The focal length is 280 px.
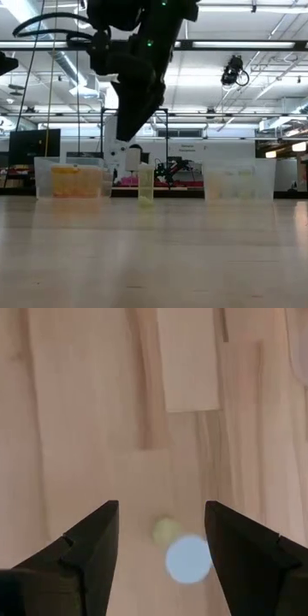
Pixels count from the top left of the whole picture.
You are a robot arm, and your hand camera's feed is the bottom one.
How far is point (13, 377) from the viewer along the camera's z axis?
19.5 cm

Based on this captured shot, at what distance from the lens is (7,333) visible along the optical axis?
7.66 inches

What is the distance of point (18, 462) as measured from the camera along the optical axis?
0.644 ft

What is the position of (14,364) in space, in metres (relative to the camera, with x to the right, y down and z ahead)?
(-0.101, -0.071, 0.195)

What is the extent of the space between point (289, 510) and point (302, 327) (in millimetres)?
148

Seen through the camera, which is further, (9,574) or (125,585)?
(125,585)

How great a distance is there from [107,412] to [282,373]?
0.468ft

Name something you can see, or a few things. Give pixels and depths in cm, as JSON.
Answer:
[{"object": "bottle", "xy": [188, 558], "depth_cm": 15.1}]

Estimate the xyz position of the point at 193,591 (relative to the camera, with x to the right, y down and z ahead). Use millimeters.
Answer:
(31, 101, 216)

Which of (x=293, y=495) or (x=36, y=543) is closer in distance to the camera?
(x=36, y=543)

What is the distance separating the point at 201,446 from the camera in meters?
0.216

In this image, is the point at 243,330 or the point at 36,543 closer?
the point at 36,543

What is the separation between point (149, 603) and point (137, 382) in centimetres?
16.9

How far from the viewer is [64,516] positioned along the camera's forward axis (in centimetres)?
20.1

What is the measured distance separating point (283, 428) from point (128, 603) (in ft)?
0.603

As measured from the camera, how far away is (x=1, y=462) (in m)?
0.195

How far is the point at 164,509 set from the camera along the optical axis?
8.35 inches

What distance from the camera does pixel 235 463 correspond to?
0.220 metres
